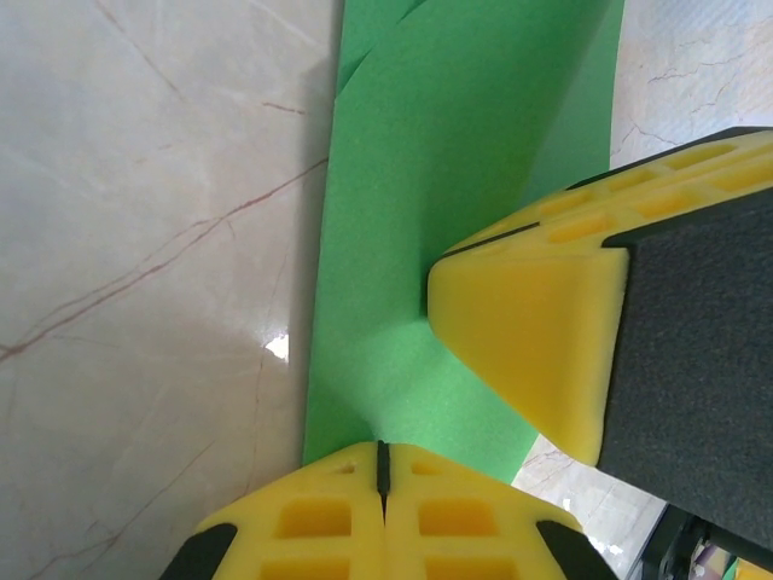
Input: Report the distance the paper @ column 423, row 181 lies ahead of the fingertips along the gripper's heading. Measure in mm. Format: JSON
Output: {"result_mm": 18}
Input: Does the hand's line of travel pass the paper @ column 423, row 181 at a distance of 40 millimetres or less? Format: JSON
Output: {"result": false}
